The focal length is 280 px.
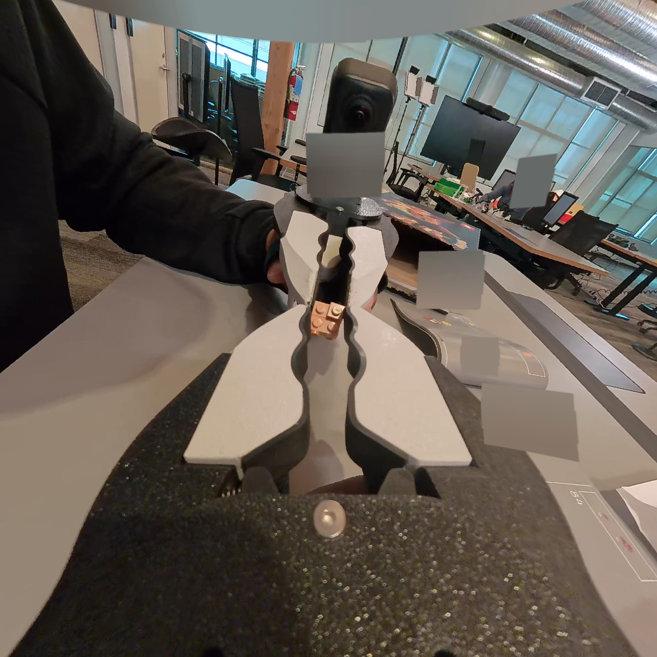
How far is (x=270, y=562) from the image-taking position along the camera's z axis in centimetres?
4.4

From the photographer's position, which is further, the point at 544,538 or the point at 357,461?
the point at 357,461

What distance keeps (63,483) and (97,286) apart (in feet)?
5.386

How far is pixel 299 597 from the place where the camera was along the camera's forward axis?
0.041 m

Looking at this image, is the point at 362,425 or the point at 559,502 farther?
the point at 559,502

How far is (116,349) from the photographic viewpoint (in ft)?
0.679

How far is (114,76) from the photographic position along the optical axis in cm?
226.3

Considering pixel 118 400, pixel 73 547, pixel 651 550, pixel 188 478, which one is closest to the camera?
pixel 188 478

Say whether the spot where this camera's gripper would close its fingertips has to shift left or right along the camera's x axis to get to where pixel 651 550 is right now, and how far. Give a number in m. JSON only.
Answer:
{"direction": "right", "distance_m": 0.236}

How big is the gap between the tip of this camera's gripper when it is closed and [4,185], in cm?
24.6

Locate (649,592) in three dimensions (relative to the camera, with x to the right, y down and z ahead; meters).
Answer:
(0.206, 0.169, 0.177)

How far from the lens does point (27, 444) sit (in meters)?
0.147

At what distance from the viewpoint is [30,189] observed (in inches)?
8.18

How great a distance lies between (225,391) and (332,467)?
5.22 inches

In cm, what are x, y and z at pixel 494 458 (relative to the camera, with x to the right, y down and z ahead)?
(3.9, 3.0, 6.4)

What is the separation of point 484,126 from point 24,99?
610.7 centimetres

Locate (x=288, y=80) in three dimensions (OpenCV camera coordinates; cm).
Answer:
(-33.3, -208.6, 232.3)

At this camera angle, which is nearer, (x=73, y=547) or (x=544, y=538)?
(x=544, y=538)

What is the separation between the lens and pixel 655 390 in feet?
1.358

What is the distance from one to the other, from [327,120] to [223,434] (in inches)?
8.61

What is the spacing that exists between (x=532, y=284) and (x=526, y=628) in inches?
31.83

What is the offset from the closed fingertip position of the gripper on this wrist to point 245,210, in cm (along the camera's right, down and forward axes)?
(-8.9, -11.7, 15.1)

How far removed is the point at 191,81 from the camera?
1360mm

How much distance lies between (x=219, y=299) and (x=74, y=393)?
0.142 meters

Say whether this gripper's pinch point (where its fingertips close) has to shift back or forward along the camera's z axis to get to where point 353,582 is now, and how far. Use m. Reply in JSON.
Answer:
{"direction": "back", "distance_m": 0.102}

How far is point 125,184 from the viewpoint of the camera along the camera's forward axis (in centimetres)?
28.6

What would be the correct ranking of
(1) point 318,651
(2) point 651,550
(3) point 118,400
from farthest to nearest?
(2) point 651,550 → (3) point 118,400 → (1) point 318,651
